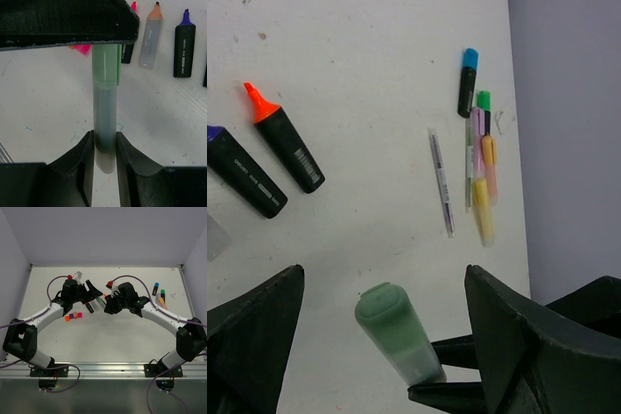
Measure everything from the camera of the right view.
[request] Teleop here, how wide is the uncapped highlighters @ (284, 153) so I can set the jaws? Measure in inches.
[reply] around 1.0 inches
[request] What gripper opening do I need for the green cap @ (385, 317)? Measure in inches.
[reply] around 0.9 inches
[request] From the worktop @ (360, 71), how far is the uncapped highlighters @ (284, 153)? Measure in inches.
[reply] around 5.4 inches
[request] Length of the uncapped highlighters @ (284, 153) (longest side)? Measure in inches.
[reply] around 3.9 inches
